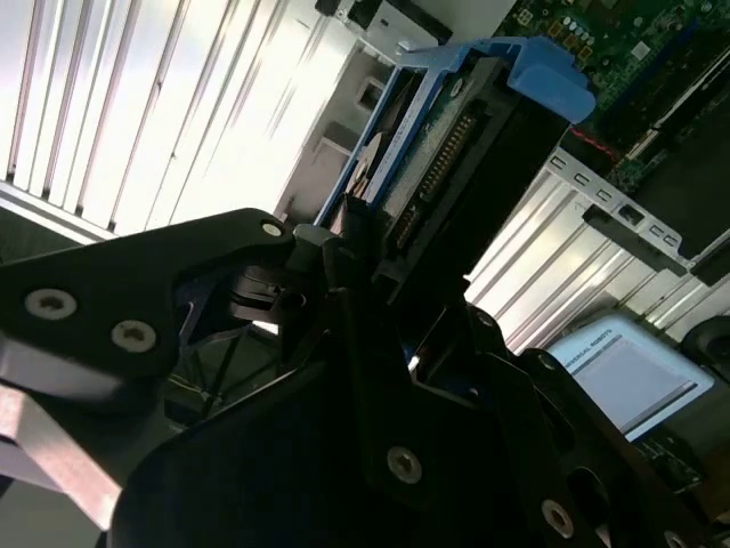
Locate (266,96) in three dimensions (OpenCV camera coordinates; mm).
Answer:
(-99, -180, 464)

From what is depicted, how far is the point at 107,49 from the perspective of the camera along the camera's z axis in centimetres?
44.6

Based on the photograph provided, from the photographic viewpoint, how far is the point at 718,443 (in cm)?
186.4

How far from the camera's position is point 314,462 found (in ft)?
0.217

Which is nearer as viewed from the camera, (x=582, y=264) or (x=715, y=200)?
(x=715, y=200)

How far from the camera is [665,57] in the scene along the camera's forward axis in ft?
1.312

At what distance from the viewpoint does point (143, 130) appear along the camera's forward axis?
0.488 meters

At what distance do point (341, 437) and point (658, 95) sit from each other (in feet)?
1.462

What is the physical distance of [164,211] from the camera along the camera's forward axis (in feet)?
1.771

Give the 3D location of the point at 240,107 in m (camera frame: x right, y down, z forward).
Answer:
(-0.128, -0.171, 0.471)

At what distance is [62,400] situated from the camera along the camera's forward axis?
64mm

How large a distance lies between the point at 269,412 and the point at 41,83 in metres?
0.554

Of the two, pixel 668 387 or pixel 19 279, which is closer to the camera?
pixel 19 279

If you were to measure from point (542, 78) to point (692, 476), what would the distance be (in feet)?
7.962

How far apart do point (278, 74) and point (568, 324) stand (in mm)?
470

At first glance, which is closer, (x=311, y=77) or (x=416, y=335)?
(x=416, y=335)

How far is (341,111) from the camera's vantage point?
0.465 m

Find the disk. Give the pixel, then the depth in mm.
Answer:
(451,148), 111 mm
